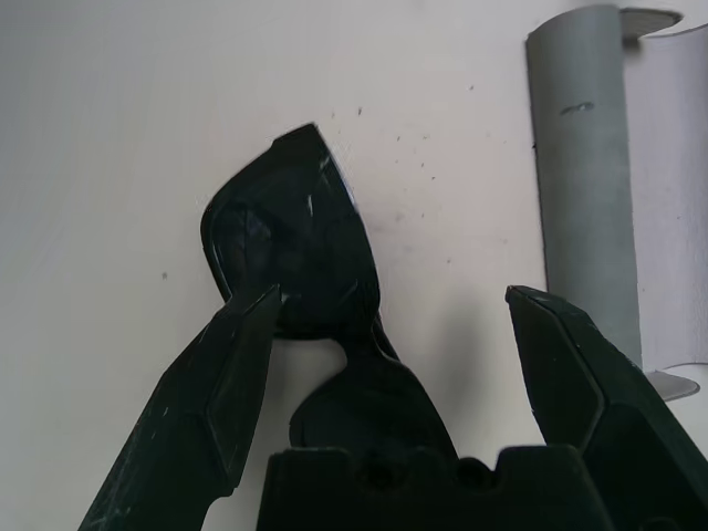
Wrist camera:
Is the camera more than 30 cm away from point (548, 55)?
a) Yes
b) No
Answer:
b
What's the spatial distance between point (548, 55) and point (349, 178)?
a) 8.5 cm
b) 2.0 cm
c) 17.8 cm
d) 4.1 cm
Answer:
a
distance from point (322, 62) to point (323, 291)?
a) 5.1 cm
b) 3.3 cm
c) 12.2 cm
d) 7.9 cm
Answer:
d
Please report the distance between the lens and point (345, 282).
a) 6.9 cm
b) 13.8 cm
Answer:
b
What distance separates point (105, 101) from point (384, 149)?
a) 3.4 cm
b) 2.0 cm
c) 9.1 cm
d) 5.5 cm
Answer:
c
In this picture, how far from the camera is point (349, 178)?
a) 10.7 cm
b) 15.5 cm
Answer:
b
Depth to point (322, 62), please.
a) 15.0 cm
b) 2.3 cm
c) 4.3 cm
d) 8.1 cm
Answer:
a
